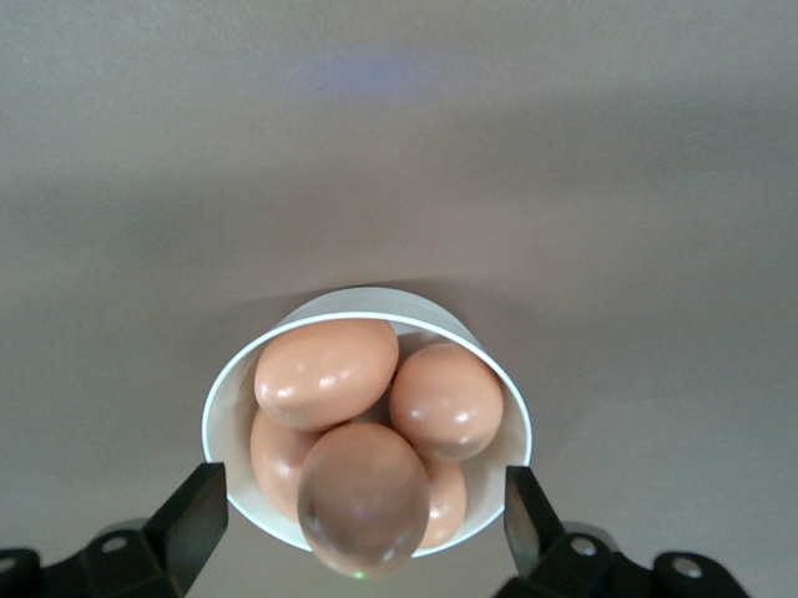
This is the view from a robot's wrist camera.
### How far must the arm move sideways so the gripper is aligned with the brown egg @ x=447, y=401, in mm?
26 mm right.

### gap between jaw tips and the bowl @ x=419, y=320, in mm?
56 mm.

### Along the viewing direction, how far away is the brown egg @ x=447, y=401, in mm?
168 mm.

### In the wrist camera image, does the gripper need to move up or down to point straight at the brown egg @ x=447, y=401?
Up.

